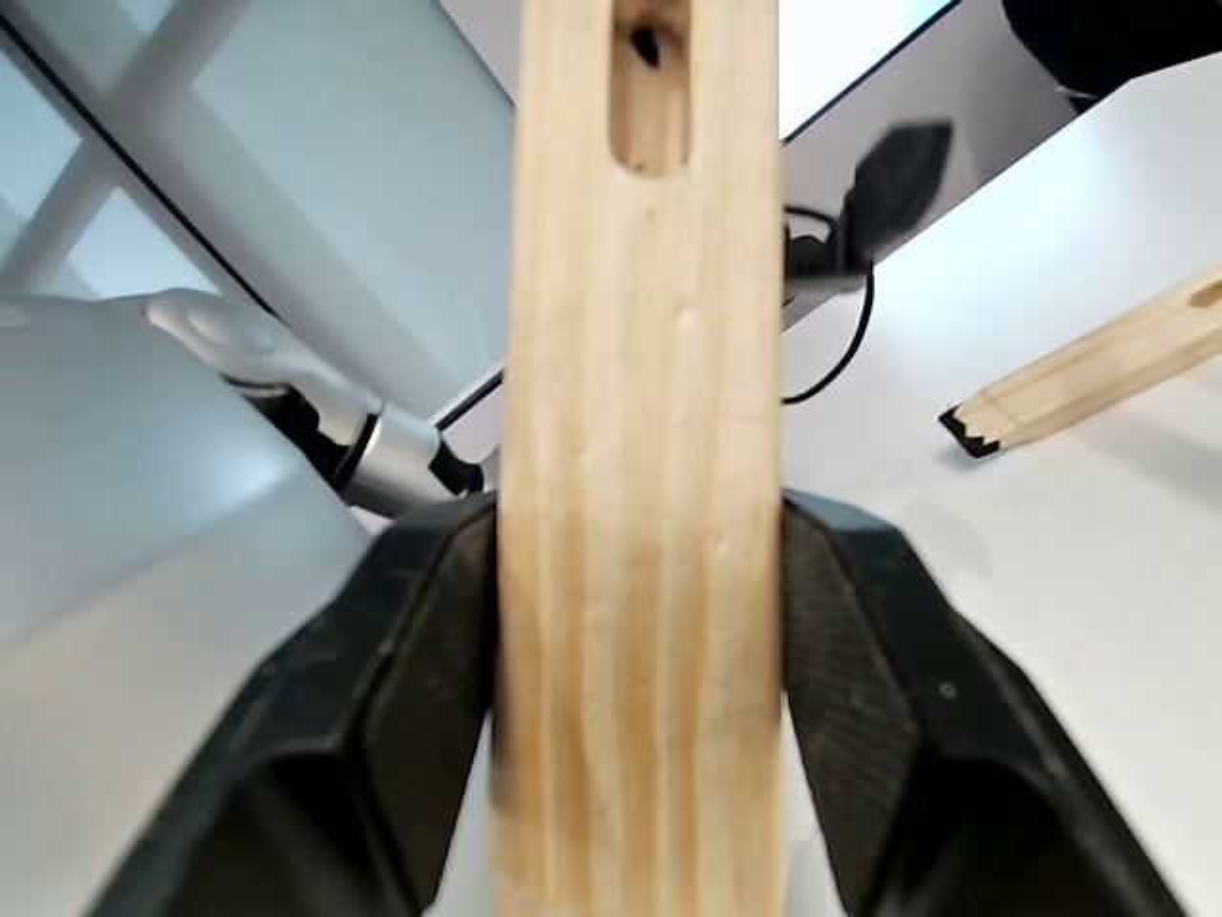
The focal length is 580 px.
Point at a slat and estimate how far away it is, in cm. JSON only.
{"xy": [638, 705], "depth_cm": 7.9}
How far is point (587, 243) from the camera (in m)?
0.08
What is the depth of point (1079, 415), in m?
0.29
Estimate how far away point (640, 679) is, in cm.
7.9
